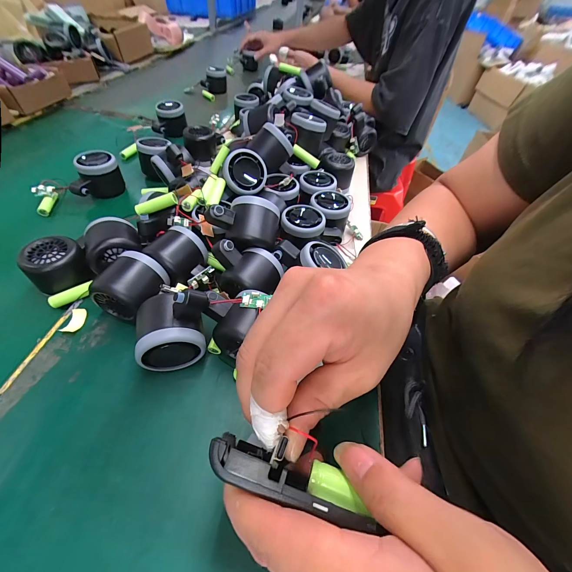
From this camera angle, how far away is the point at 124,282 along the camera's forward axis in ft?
0.835

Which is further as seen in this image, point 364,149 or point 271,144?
point 364,149

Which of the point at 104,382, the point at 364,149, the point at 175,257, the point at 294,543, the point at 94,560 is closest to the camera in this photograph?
the point at 294,543

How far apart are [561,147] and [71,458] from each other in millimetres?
410

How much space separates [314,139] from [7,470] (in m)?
0.522

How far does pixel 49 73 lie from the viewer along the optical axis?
0.618 metres

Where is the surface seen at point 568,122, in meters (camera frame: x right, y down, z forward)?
(0.175, -0.101, 0.168)

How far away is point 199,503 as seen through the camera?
20.4 centimetres

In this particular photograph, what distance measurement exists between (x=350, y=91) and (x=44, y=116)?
0.807m

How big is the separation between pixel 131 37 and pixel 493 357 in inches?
54.21

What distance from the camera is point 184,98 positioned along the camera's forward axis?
80.5 centimetres

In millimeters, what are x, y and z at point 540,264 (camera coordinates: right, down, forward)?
(148, -13, 158)

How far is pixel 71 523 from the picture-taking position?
189mm

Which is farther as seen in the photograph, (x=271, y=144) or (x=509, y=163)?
(x=271, y=144)

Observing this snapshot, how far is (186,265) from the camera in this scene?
30.3 centimetres

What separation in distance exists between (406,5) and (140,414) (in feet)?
3.308

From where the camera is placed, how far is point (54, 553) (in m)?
0.180

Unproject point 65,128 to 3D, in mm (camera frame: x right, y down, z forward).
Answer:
(-505, -360, 620)

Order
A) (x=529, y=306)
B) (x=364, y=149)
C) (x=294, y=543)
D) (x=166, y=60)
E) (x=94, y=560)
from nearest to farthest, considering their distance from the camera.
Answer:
(x=294, y=543), (x=529, y=306), (x=94, y=560), (x=364, y=149), (x=166, y=60)

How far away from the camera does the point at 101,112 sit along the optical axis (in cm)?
65.0

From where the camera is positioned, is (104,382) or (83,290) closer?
(104,382)

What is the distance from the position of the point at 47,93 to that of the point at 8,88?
86 mm

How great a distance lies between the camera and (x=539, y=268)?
0.517 ft
